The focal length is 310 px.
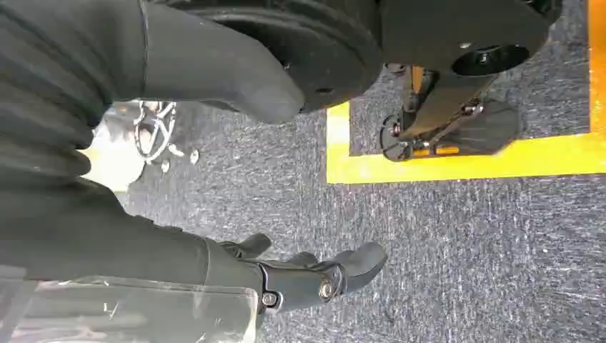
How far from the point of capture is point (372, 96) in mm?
543

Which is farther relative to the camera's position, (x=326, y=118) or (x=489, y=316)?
(x=326, y=118)

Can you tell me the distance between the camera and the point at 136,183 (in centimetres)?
100.3

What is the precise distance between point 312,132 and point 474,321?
404mm

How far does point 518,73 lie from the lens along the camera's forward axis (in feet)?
1.39

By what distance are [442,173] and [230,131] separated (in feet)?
1.61

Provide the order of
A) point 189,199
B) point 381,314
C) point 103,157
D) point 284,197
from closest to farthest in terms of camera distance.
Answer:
point 381,314 < point 284,197 < point 189,199 < point 103,157

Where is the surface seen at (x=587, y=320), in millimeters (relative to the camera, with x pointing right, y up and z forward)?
(334, -173, 362)

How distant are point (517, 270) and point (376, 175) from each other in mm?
235

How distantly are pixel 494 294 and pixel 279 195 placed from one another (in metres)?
0.40

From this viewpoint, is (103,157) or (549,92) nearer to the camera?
(549,92)

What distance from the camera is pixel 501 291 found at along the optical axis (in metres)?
0.41

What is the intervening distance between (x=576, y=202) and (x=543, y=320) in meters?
0.15

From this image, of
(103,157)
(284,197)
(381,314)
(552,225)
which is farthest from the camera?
(103,157)

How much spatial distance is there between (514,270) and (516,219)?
6.7 cm

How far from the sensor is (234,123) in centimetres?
74.6

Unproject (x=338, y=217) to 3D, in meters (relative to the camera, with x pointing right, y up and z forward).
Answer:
(0.064, -0.079, 0.564)

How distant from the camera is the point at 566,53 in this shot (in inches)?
15.62

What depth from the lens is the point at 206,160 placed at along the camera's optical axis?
79.9 centimetres

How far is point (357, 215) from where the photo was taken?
0.54 m

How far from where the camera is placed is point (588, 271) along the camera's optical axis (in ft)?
1.20

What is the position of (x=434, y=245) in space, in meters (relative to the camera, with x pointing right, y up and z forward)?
(0.198, -0.108, 0.466)

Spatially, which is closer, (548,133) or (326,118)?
(548,133)
